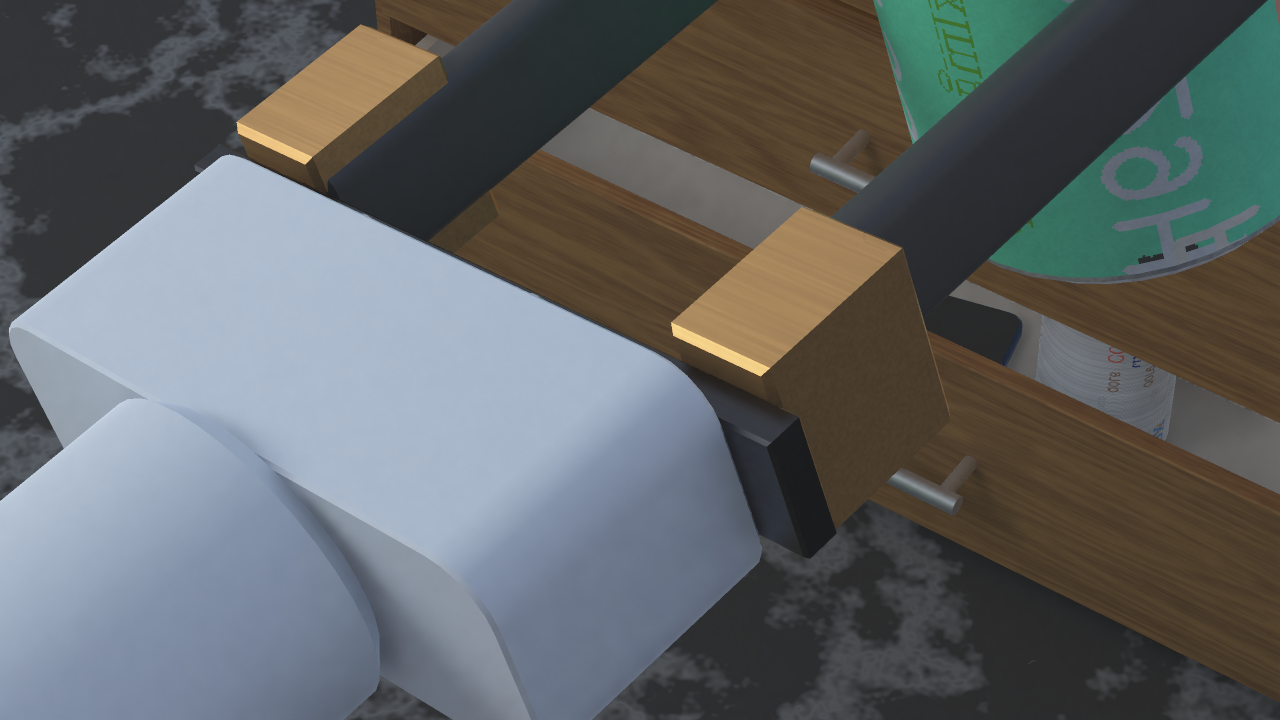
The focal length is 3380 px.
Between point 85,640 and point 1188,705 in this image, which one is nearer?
point 85,640

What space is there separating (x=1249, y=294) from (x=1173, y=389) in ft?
0.675

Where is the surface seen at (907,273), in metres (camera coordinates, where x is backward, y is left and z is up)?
(-0.420, -0.033, 0.011)

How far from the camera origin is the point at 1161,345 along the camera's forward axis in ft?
5.456

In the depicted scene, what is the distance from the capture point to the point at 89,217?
1.989m

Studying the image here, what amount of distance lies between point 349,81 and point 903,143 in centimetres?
122.0

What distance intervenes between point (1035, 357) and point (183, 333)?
4.825ft

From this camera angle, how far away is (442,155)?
0.482 meters

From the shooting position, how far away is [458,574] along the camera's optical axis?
0.392 meters

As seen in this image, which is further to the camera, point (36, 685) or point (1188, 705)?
point (1188, 705)

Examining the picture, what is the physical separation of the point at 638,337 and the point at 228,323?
1.408 m

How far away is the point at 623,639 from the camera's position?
16.16 inches

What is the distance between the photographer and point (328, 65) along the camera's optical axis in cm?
48.2

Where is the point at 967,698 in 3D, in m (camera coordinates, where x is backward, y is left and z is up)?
(-1.731, -0.168, -0.173)

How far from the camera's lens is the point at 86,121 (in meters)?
2.049

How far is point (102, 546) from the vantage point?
40.4cm

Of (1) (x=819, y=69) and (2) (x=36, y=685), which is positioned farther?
(1) (x=819, y=69)

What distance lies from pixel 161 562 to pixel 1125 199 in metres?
0.169

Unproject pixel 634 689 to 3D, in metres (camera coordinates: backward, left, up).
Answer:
(-1.738, 0.003, -0.169)

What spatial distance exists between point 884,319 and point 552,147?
1595 mm

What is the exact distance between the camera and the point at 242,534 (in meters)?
0.407
